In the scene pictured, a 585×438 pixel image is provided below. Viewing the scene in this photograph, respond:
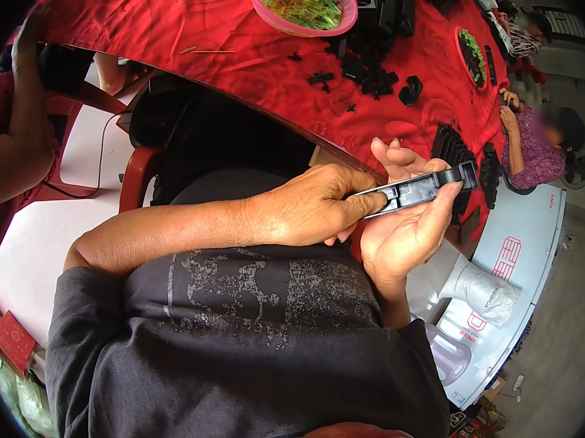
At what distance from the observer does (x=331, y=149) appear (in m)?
0.333

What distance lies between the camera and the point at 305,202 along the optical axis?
6.83 inches

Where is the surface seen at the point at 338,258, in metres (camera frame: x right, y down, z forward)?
(0.053, 0.046, 0.250)

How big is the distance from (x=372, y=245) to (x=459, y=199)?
1.464 feet

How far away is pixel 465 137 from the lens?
0.446 metres

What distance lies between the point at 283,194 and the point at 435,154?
1.344 ft

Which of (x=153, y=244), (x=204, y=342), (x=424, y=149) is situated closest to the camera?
(x=204, y=342)

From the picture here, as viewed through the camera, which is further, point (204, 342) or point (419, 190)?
point (419, 190)

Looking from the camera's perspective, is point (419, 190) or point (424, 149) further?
point (424, 149)

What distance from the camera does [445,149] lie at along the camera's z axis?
1.286ft

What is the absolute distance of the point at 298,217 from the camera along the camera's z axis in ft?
0.564

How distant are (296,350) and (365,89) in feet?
1.253

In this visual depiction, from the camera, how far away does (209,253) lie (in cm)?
18.6

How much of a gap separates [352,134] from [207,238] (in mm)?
274

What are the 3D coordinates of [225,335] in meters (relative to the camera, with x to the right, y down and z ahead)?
(-0.043, 0.073, 0.124)

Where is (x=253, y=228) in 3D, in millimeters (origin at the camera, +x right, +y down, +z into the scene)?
(-31, 8, 176)

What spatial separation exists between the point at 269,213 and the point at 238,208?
0.087ft

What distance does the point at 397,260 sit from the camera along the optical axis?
0.181 meters

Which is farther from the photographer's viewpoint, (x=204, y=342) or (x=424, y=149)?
(x=424, y=149)

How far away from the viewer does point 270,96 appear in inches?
10.82

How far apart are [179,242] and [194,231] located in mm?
19

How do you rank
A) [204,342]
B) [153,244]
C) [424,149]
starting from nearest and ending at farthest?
[204,342] < [153,244] < [424,149]

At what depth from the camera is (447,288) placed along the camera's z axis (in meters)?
1.463
